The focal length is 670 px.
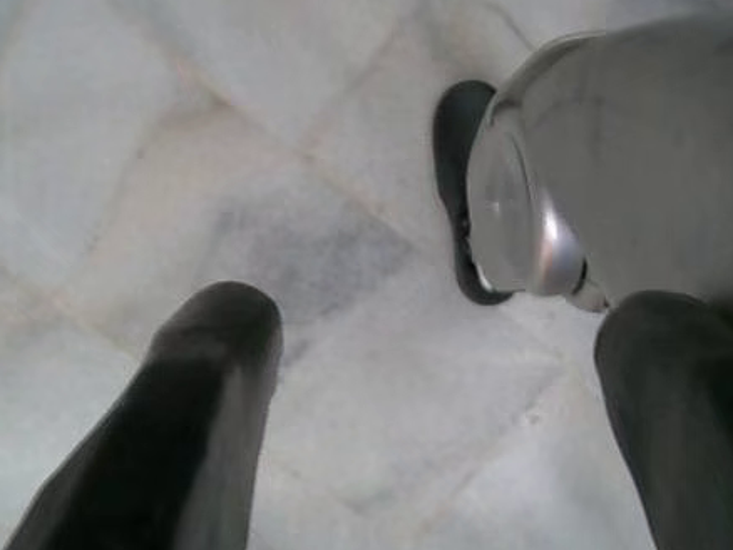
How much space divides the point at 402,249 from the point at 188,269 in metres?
0.189

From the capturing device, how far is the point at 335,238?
0.592 meters

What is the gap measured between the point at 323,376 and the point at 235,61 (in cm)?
28.4

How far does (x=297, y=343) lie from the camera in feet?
1.993

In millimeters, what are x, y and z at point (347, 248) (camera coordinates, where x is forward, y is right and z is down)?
(593, -17, -22)

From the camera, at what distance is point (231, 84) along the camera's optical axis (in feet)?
1.887

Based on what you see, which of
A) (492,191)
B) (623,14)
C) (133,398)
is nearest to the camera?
(133,398)

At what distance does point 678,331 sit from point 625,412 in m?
0.014

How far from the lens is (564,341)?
0.598 metres

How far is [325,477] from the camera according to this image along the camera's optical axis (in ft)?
2.051

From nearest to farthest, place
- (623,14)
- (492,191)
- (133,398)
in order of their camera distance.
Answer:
(133,398), (492,191), (623,14)

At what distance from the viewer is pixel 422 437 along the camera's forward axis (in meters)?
0.617

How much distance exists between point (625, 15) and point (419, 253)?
262 mm

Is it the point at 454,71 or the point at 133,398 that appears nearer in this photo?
the point at 133,398

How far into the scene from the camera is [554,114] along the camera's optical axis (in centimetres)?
19.7

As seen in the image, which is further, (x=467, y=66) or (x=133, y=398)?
(x=467, y=66)

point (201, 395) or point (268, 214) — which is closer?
point (201, 395)

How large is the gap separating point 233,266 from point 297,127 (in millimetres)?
133

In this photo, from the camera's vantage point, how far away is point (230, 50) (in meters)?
0.571

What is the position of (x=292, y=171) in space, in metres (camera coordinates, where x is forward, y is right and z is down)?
(0.584, -0.064, -0.088)

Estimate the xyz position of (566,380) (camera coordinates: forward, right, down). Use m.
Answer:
(0.603, 0.181, 0.096)

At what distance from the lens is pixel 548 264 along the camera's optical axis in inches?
9.41

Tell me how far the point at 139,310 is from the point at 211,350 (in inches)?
22.04
